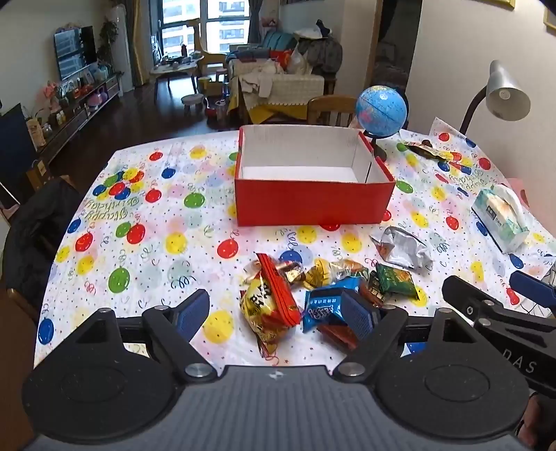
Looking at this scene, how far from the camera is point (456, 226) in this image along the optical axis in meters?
0.496

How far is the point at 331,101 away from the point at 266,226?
77.9cm

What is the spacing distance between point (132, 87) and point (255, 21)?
2505 mm

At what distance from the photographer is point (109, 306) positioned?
343mm

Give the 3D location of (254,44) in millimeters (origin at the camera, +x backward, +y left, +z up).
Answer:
(-3664, 360, 3245)

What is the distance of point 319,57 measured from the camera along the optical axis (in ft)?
5.911

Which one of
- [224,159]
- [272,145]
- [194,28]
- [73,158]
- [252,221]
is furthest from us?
[194,28]

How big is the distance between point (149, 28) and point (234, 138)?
4681 mm

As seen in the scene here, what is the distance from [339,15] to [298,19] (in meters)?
1.249

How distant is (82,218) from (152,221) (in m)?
0.197

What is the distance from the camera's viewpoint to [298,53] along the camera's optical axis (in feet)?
6.434

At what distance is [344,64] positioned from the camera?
187.8cm

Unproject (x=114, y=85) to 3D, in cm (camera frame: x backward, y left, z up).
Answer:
(-311.9, 259.2, 236.3)

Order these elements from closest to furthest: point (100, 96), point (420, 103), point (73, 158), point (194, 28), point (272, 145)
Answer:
1. point (272, 145)
2. point (420, 103)
3. point (73, 158)
4. point (100, 96)
5. point (194, 28)

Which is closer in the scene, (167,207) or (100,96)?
(167,207)

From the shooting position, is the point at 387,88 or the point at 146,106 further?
the point at 146,106

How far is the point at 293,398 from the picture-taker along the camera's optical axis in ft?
0.163

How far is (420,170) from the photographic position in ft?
2.049

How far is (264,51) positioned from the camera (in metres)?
2.407

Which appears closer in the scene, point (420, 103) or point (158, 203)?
point (158, 203)

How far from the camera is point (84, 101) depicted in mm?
2420

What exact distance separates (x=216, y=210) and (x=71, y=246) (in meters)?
0.327

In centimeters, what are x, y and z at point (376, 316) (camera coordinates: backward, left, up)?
(-9.8, -4.2, -3.5)
